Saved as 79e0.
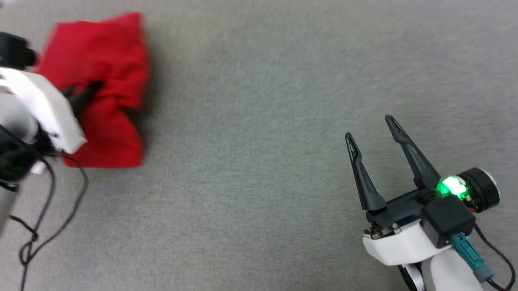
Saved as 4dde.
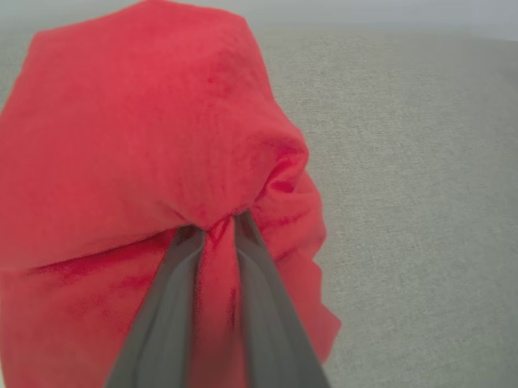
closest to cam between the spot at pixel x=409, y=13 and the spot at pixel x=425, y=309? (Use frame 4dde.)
the spot at pixel x=425, y=309
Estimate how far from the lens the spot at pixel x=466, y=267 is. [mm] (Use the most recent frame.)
238 millimeters
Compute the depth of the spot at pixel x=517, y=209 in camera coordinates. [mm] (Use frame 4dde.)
275 millimeters
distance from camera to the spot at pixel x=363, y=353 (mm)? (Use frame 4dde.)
195 millimeters
